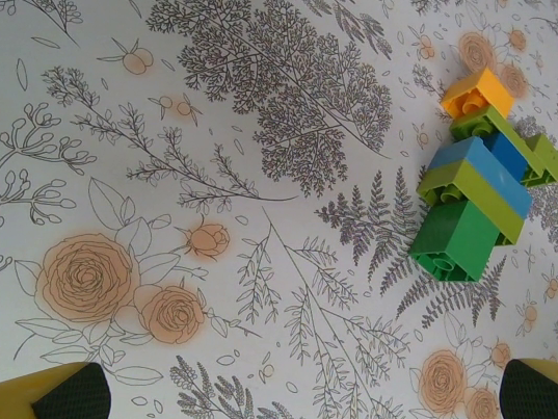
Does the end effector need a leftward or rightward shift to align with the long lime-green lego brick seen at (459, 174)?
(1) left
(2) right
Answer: 2
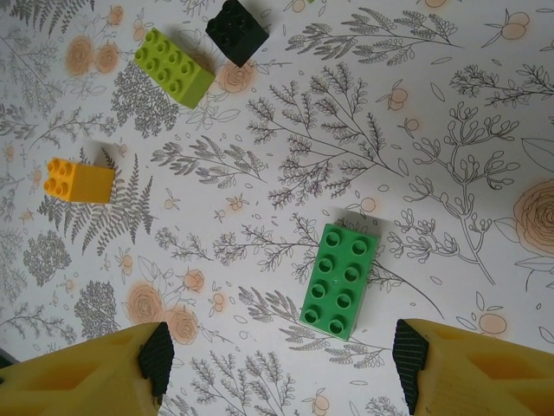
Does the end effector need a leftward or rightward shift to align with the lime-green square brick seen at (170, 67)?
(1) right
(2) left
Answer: 2
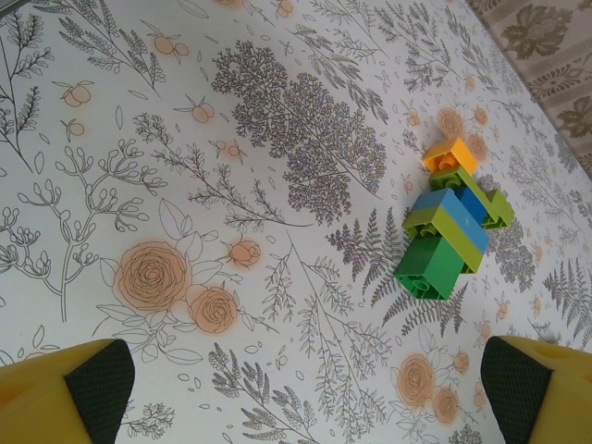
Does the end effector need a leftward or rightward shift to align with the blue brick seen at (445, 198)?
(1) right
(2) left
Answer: 1
